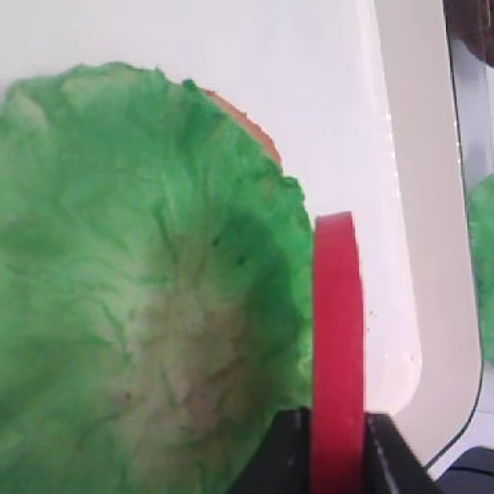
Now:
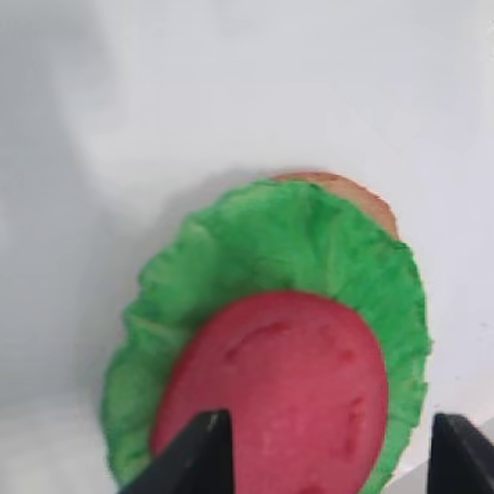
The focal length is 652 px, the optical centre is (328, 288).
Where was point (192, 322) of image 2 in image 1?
[19, 243]
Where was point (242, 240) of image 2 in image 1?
[93, 139]
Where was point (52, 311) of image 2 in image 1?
out of view
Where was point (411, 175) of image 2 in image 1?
[289, 125]
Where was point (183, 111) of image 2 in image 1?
out of view
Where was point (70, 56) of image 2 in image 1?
out of view
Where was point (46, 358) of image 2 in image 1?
out of view
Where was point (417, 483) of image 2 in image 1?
out of view
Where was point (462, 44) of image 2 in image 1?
out of view
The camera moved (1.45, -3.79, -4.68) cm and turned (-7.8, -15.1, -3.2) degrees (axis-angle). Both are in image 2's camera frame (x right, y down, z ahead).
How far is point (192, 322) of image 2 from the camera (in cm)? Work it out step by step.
In image 1: (19, 243)
Lens distortion: small
Without the rotation = (19, 243) rotated by (7.8, 15.1, 3.2) degrees = (211, 148)
Shift in y = 148 - 322 = -174 px
Pixels from centre = 148 - 288 = -140 px
Depth = (focal length * move down - pixels from centre * move ahead) / shift = (652 * (-3.79) - (-140) * (-4.68)) / (-174) = (-2471.08 - 655.2) / (-174) = -3126.28 / (-174) = 18.0 cm
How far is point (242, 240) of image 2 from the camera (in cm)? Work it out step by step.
In image 1: (93, 139)
Lens distortion: small
Without the rotation = (93, 139) rotated by (7.8, 15.1, 3.2) degrees = (279, 45)
Shift in y = 45 - 240 = -195 px
Pixels from centre = 45 - 288 = -243 px
Depth = (focal length * move down - pixels from centre * move ahead) / shift = (652 * (-3.79) - (-243) * (-4.68)) / (-195) = (-2471.08 - 1137.24) / (-195) = -3608.32 / (-195) = 18.5 cm
